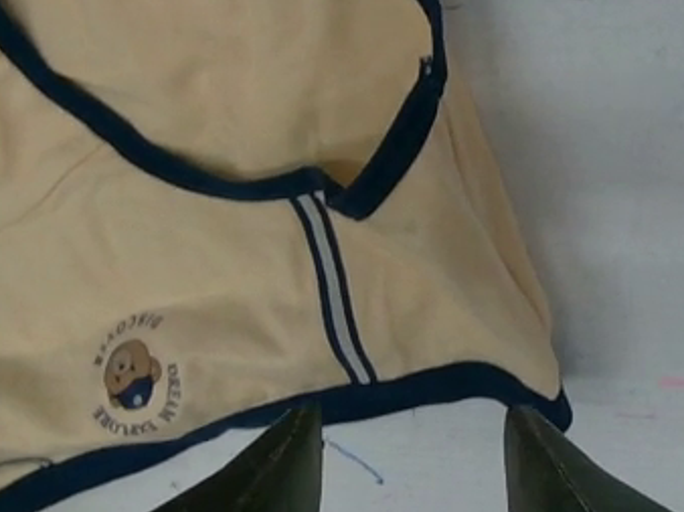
the depth at the underwear located at (162,122)? Answer: 22.7 cm
How far away from the viewer does the spot at (668,124) sit? Answer: 17.9 cm
Distance, the spot at (199,65) to the underwear located at (162,122)? Answer: 2.1 cm
Check whether the distance from the camera to the spot at (462,312) exceeds 50 cm. Answer: no
Guess how far the spot at (389,221) is from the lens. Answer: 19.7 cm
What is the depth value of the spot at (488,225)? Answer: 20.0 cm
